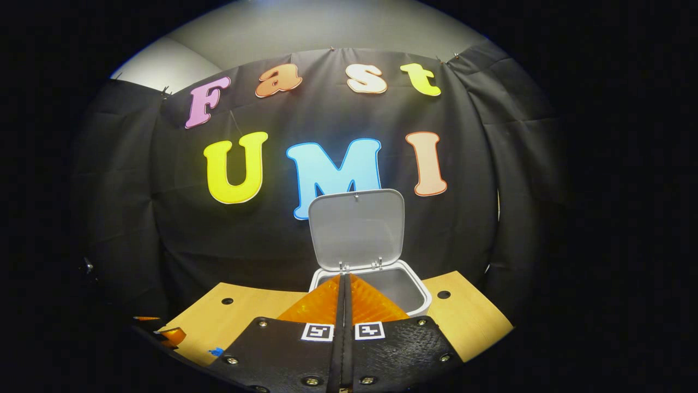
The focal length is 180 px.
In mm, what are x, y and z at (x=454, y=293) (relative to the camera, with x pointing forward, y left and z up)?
(449, -392, -381)

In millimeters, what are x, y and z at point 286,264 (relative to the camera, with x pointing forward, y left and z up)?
(611, 235, -282)

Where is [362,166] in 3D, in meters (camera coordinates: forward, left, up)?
(0.601, -0.060, 0.139)

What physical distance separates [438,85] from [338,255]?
3.047 ft

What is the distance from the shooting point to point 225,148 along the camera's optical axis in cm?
54.8

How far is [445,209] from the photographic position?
64.6 cm

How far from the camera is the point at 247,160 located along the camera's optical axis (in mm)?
568

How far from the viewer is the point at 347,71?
1.834 feet

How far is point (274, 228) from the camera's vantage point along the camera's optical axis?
1.960 feet

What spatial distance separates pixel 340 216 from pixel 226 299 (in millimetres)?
627

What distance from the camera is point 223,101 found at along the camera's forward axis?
52.6cm

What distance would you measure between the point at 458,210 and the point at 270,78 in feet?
3.582

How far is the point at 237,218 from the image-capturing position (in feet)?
1.894

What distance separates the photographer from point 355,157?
1.957 ft

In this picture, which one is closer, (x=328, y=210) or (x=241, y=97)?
(x=328, y=210)

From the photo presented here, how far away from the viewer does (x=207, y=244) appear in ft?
1.842

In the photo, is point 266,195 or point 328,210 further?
point 266,195

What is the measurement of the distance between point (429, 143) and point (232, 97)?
918mm

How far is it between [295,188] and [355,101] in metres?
0.449

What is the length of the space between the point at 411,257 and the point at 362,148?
529 mm
